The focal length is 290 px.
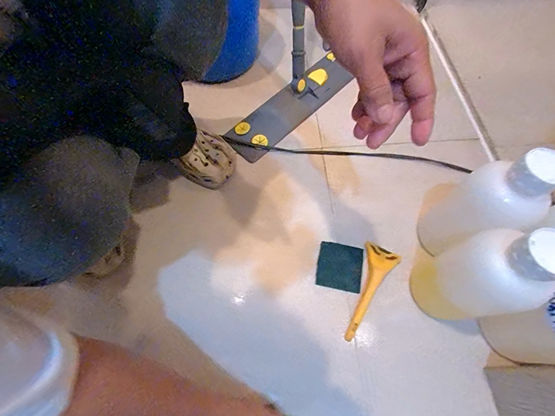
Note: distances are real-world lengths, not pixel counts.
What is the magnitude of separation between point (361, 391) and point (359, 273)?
171 mm

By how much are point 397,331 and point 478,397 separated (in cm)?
13.4

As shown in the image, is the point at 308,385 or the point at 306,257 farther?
the point at 306,257

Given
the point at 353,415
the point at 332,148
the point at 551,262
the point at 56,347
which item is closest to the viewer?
the point at 56,347

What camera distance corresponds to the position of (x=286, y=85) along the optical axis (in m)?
0.640

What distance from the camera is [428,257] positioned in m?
0.493

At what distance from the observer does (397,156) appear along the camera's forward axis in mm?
593

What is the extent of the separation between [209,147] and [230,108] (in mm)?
135

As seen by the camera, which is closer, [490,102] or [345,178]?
[345,178]

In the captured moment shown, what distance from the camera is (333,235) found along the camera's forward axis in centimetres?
51.6

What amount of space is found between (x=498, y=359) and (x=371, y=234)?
254mm

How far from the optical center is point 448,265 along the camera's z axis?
1.454 ft

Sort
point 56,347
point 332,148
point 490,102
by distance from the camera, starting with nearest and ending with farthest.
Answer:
point 56,347
point 332,148
point 490,102

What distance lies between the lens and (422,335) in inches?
17.50

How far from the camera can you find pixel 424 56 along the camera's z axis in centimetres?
20.4

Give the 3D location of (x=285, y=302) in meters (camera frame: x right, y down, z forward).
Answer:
(0.012, 0.156, 0.474)

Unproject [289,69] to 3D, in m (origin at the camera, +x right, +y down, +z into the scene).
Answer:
(0.034, -0.392, 0.815)

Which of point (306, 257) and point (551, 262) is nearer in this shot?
point (551, 262)

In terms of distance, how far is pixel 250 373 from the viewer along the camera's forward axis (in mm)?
430

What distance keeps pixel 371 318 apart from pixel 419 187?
10.76 inches

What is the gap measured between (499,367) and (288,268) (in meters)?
0.340

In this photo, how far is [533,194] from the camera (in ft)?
1.071

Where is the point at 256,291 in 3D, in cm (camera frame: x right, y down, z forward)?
(-3.5, 14.0, 48.3)
